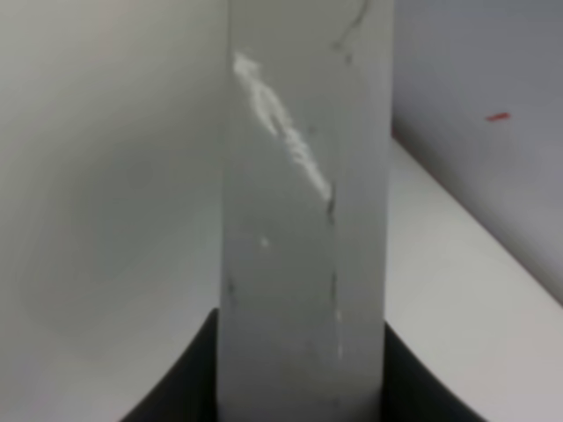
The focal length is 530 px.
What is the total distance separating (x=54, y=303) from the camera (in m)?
0.215

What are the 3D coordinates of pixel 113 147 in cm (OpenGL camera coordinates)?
(-6.9, 2.8, -22.2)

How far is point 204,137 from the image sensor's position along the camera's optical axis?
226 mm

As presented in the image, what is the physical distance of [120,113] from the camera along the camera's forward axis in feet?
0.734

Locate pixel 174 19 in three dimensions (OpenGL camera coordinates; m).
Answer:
(-0.045, 0.084, -0.231)

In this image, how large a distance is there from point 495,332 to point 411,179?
0.075 meters

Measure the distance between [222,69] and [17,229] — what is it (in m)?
0.107

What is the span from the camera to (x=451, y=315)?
9.02 inches

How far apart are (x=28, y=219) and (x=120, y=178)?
1.54 inches

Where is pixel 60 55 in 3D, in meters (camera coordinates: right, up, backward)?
(-0.092, 0.067, -0.225)

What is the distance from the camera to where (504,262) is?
0.235 metres

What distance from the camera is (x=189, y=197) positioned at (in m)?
0.223

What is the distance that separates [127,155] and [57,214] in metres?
0.037

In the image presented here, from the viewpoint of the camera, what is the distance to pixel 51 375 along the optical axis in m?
0.212

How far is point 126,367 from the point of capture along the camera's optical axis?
21.5 centimetres

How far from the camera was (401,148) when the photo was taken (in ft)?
0.778

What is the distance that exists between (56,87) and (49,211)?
0.052 metres

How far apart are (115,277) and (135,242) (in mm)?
16
